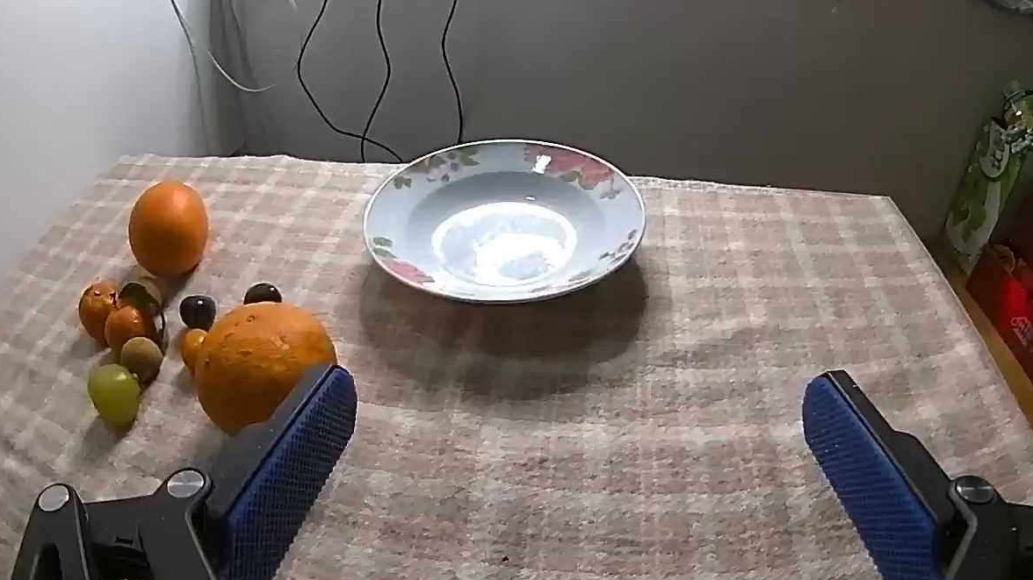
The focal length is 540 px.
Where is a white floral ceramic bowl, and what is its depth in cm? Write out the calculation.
Position in the image: (510, 219)
Edges: (364, 221), (645, 221)
Span in pixels = 645 − 364 = 281 px
Physical span ≈ 17.7 cm
Distance from the camera = focal length × physical span / span in pixels = 540 × 17.7 / 281 = 34.0 cm
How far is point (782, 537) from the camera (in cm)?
19.2
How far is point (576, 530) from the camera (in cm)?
19.8
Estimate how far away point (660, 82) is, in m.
0.689
